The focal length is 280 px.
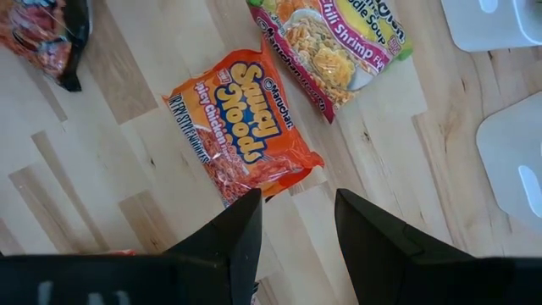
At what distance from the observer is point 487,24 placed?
0.233m

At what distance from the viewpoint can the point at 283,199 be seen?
309 mm

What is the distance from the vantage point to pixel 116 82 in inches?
10.91

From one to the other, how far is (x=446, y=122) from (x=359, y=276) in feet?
0.926

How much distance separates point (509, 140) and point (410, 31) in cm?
14.4

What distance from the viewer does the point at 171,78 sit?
0.279m

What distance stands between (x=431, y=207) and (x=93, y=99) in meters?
0.389

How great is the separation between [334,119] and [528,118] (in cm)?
17.6

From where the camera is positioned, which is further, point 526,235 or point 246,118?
point 526,235

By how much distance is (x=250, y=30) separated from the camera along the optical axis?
0.274 metres

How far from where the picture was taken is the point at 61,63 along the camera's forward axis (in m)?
0.256

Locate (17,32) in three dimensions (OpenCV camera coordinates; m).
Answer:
(-0.230, -0.108, 0.243)

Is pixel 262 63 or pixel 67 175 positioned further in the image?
pixel 67 175

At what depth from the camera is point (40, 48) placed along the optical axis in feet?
0.813

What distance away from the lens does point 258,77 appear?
0.243 metres

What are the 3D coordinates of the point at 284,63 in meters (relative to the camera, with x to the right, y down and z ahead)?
(0.008, -0.085, 0.257)

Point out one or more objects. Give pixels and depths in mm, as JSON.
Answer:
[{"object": "green-edged shrimp packet", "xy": [334, 42], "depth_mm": 241}]

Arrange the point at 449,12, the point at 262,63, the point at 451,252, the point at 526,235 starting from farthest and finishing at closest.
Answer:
1. the point at 526,235
2. the point at 449,12
3. the point at 262,63
4. the point at 451,252
